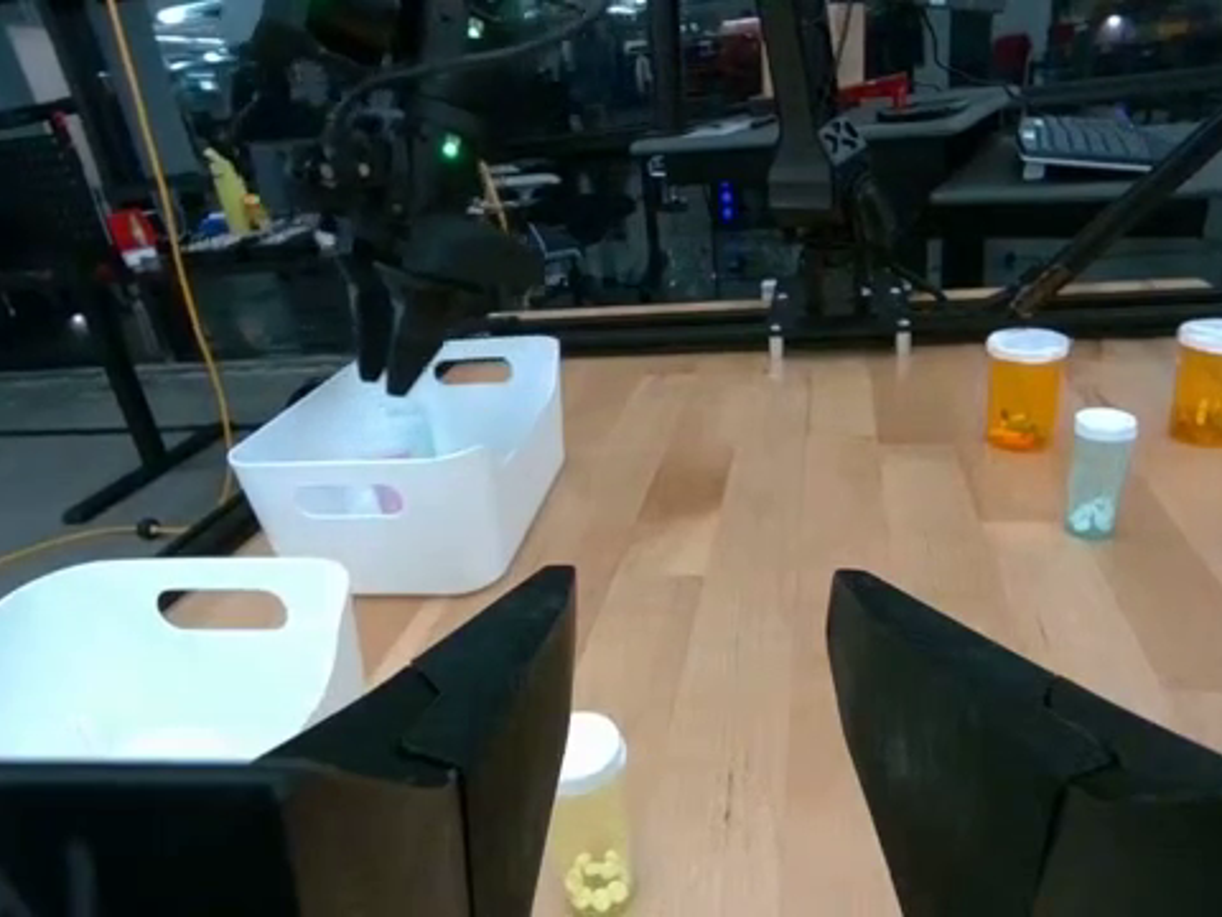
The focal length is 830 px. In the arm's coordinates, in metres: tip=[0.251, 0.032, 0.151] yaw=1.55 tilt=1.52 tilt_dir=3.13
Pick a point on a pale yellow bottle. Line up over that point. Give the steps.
Pale yellow bottle: pixel (589, 839)
Going straight down, the gripper lands: below the image
Offset right in the image ≈ -0.036 m
Offset up in the image ≈ 0.095 m
Image right, in the arm's axes = (cos(yaw), sin(yaw)) = (cos(1.55), sin(1.55)) = (0.021, 1.000)
Image up, in the arm's axes = (-sin(yaw), cos(yaw)) = (-1.000, 0.021)
Move = offset right × image right + offset up × image up = -0.036 × (0.021, 1.000) + 0.095 × (-1.000, 0.021) = (-0.096, -0.034) m
New position = tip + move = (0.251, 0.032) + (-0.096, -0.034) = (0.155, -0.002) m
Distance to move = √((-0.096)² + (-0.034)²) = 0.102 m
Already lined up (within 0.02 m)? 0.102 ≥ 0.02, so no
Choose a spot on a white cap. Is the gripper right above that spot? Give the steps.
White cap: pixel (594, 747)
Going straight down, the gripper lands: below the image
Offset right in the image ≈ -0.031 m
Offset up in the image ≈ 0.099 m
Image right, in the arm's axes = (cos(yaw), sin(yaw)) = (cos(1.55), sin(1.55)) = (0.021, 1.000)
Image up, in the arm's axes = (-sin(yaw), cos(yaw)) = (-1.000, 0.021)
Move = offset right × image right + offset up × image up = -0.031 × (0.021, 1.000) + 0.099 × (-1.000, 0.021) = (-0.100, -0.029) m
New position = tip + move = (0.251, 0.032) + (-0.100, -0.029) = (0.151, 0.003) m
Distance to move = √((-0.100)² + (-0.029)²) = 0.104 m
Lined up (within 0.02 m)? 0.104 ≥ 0.02, so no
